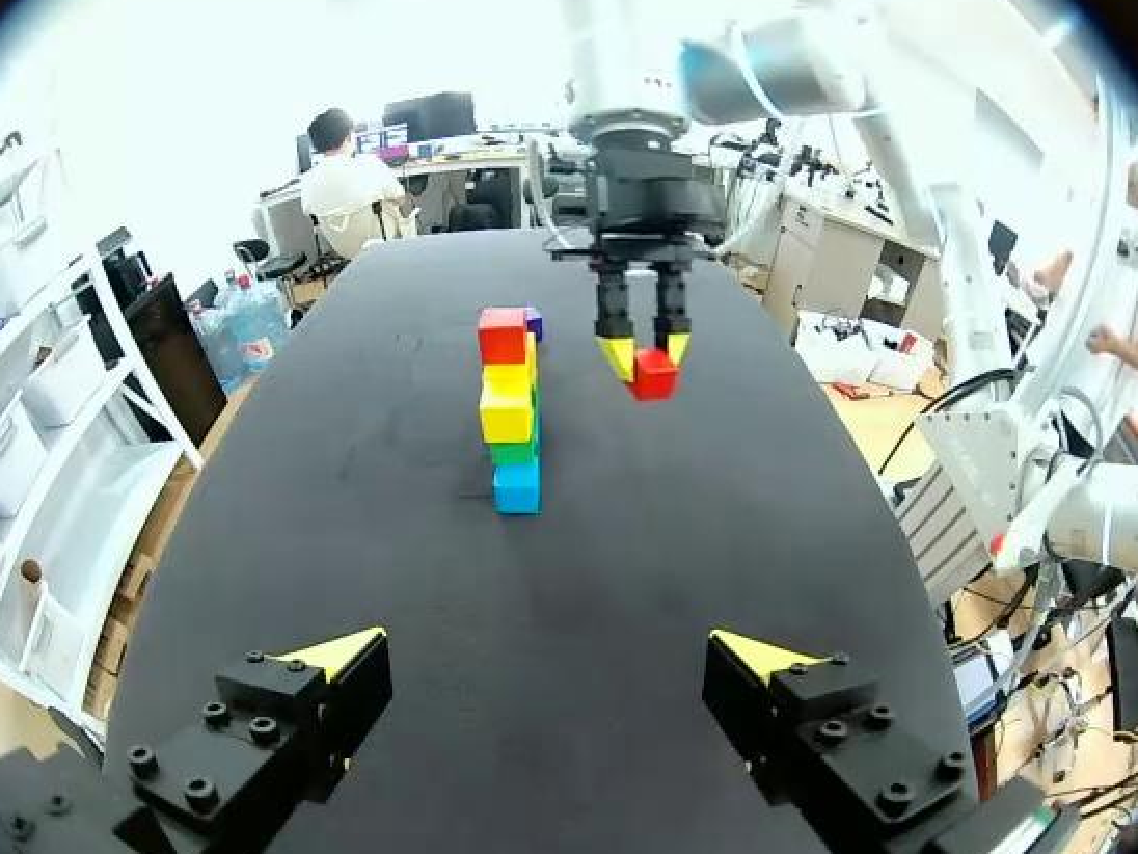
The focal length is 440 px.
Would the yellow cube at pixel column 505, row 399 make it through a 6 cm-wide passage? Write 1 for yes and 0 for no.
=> 1
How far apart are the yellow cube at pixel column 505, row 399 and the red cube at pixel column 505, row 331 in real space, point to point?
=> 4.8 cm
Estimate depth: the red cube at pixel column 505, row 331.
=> 28.0 cm
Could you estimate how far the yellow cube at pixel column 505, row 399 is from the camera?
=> 27.7 cm
